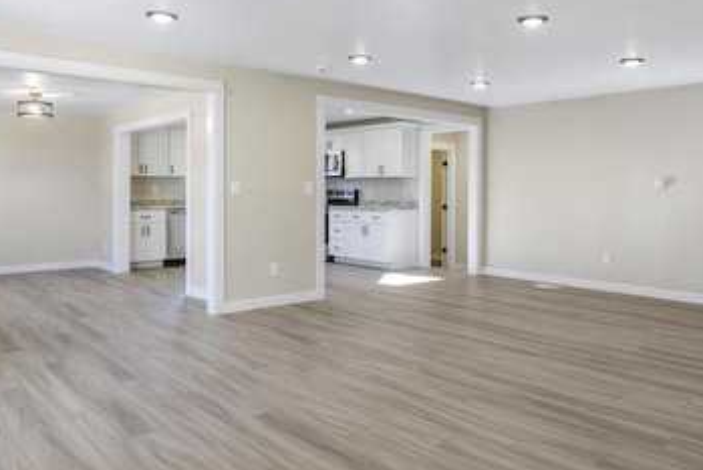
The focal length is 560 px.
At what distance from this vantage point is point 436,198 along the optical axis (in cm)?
988

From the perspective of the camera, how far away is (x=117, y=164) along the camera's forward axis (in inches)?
350

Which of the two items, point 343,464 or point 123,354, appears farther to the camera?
point 123,354

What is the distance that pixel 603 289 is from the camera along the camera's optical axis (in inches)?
262

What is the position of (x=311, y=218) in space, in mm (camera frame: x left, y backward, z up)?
(400, -6323, 190)

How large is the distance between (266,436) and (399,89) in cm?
482

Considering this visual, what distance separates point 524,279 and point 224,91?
4.57 metres

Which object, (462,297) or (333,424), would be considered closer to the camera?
(333,424)

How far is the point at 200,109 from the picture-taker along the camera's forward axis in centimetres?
646

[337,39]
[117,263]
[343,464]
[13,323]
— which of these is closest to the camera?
[343,464]

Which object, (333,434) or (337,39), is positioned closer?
(333,434)

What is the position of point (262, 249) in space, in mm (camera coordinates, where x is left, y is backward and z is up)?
(867, -6014, -132)

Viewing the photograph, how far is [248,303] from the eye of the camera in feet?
19.4

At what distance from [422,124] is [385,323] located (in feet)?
14.7

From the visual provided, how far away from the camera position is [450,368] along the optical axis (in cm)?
385

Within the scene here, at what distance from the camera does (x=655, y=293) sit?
20.1 ft

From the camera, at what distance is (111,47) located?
4958 millimetres

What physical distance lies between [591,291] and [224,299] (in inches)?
167

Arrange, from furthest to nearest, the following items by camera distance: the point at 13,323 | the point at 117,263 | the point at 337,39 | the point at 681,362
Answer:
1. the point at 117,263
2. the point at 13,323
3. the point at 337,39
4. the point at 681,362

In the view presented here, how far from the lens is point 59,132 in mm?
9277

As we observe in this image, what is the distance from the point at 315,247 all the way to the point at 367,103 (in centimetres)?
176

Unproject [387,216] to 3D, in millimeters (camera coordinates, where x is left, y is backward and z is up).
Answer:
(-615, -8795, 297)

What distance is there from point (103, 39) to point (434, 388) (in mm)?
3758
